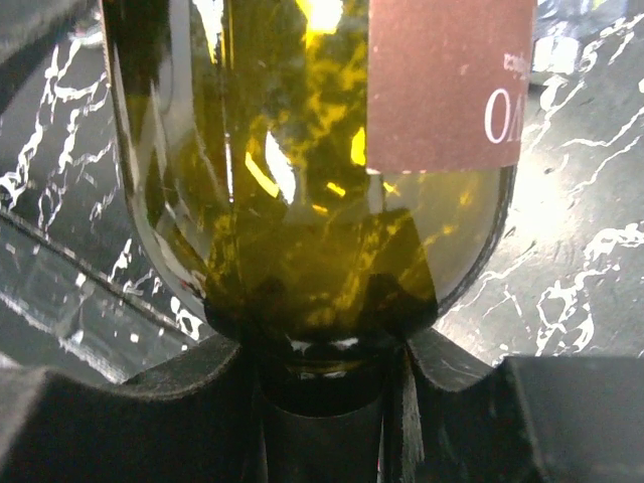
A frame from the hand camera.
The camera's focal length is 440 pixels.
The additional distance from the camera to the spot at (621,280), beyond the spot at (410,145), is 27 cm.
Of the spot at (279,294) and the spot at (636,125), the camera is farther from the spot at (636,125).
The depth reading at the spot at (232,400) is 8 cm.
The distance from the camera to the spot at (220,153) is 7 cm.
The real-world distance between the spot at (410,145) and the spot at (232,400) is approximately 5 cm.
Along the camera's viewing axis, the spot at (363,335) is 8 cm out.
